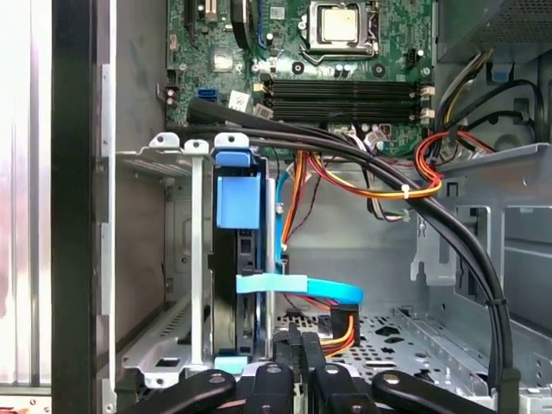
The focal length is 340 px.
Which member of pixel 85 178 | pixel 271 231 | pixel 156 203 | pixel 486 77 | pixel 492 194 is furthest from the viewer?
pixel 486 77

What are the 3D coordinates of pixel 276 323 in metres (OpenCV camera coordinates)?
(0.000, 0.099, 0.300)

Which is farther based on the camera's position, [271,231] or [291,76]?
[291,76]

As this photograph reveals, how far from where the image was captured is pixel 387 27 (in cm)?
31.3

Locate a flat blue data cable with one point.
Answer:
[297, 287]

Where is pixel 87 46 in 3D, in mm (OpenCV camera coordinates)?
(-86, -75, 154)

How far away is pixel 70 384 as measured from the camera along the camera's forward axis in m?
0.156

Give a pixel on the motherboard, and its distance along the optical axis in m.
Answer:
[345, 52], 0.309 m

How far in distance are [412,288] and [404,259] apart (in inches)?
1.18

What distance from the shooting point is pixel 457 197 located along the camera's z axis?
0.895 ft

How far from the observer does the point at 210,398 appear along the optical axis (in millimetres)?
96

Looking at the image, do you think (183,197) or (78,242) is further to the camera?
(183,197)

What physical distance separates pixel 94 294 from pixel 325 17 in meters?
0.291

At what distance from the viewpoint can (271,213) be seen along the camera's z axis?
18.4 cm

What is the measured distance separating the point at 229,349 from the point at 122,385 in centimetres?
5.3

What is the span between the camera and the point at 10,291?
33.2cm

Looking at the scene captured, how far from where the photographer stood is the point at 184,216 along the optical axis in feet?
1.068

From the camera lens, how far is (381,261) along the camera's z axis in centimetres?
33.2

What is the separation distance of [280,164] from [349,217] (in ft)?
0.279
